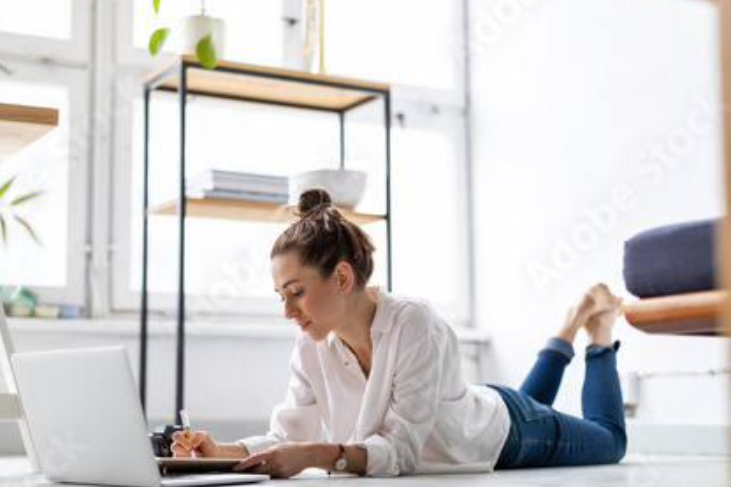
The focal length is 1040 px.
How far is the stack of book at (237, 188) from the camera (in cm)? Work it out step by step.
Opposite edges: (186, 183), (288, 189)
Actual size ≈ 30.6 cm
Size in the image = √((288 - 186)² + (189 - 183)²) = 102 px
Depth = focal length × actual size / size in the image = 1040 × 30.6 / 102 = 312.0 cm
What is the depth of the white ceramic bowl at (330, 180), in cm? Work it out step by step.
Opposite edges: (289, 182), (365, 191)
Actual size ≈ 23.7 cm
Size in the image = √((365 - 289)² + (191 - 182)²) = 77 px
Depth = focal length × actual size / size in the image = 1040 × 23.7 / 77 = 320.1 cm
